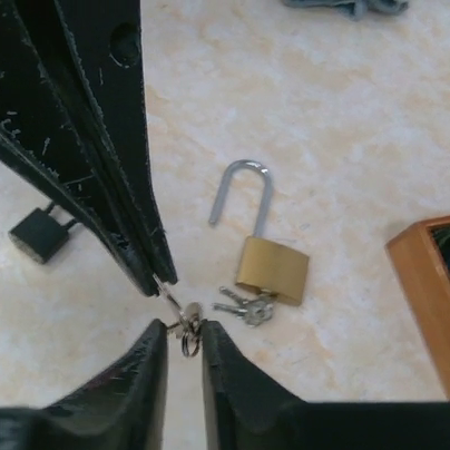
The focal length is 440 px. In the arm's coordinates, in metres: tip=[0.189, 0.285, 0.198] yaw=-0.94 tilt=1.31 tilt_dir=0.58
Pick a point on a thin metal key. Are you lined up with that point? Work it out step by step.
Thin metal key: at (254, 311)
Going straight down, the gripper lands at: (140, 403)
Error right in the picture ≈ 0.086 m
Error up in the picture ≈ 0.071 m
Picture right, in the arm's axes = (cos(yaw), sin(yaw)) = (cos(-0.94), sin(-0.94)) = (0.590, -0.808)
Picture up, in the arm's axes = (-sin(yaw), cos(yaw)) = (0.808, 0.590)
Move = error right × picture right + error up × picture up = 0.086 × (0.590, -0.808) + 0.071 × (0.808, 0.590) = (0.108, -0.028) m
Target = tip + move = (0.189, 0.285) + (0.108, -0.028) = (0.297, 0.257) m
Length of the move = √(0.108² + (-0.028)²) = 0.112 m
Lined up (within 0.02 m)? 0.112 ≥ 0.02, so no
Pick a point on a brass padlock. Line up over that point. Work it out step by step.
Brass padlock: at (271, 267)
Going straight down, the gripper lands at: (140, 403)
Error right in the picture ≈ 0.099 m
Error up in the picture ≈ 0.107 m
Picture right, in the arm's axes = (cos(yaw), sin(yaw)) = (cos(-0.94), sin(-0.94)) = (0.590, -0.808)
Picture up, in the arm's axes = (-sin(yaw), cos(yaw)) = (0.808, 0.590)
Move = error right × picture right + error up × picture up = 0.099 × (0.590, -0.808) + 0.107 × (0.808, 0.590) = (0.145, -0.017) m
Target = tip + move = (0.189, 0.285) + (0.145, -0.017) = (0.334, 0.268) m
Length of the move = √(0.145² + (-0.017)²) = 0.146 m
Lined up already (within 0.02 m)? 0.146 ≥ 0.02, so no
